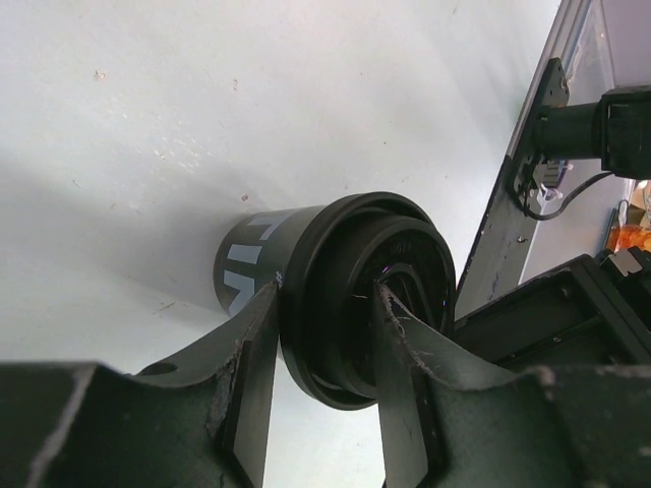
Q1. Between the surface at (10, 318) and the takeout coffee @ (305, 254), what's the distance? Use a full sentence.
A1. The actual distance between the surface at (10, 318) and the takeout coffee @ (305, 254) is close to 12 cm.

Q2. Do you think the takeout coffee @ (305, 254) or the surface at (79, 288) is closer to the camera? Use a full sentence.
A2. Of the takeout coffee @ (305, 254) and the surface at (79, 288), the camera is closer to the takeout coffee @ (305, 254).

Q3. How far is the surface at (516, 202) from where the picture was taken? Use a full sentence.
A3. The picture puts the surface at (516, 202) at a depth of 46 cm.

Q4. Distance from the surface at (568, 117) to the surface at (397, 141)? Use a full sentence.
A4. The 3D distance between the surface at (397, 141) and the surface at (568, 117) comes to 25 cm.

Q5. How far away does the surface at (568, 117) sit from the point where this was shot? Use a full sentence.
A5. The depth of the surface at (568, 117) is 43 cm.

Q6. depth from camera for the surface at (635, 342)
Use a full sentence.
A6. Measured from the camera, the surface at (635, 342) is 14 cm away.

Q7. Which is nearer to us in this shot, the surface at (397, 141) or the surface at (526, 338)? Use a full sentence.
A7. In the depth comparison of the surface at (397, 141) and the surface at (526, 338), the closer one is the surface at (526, 338).

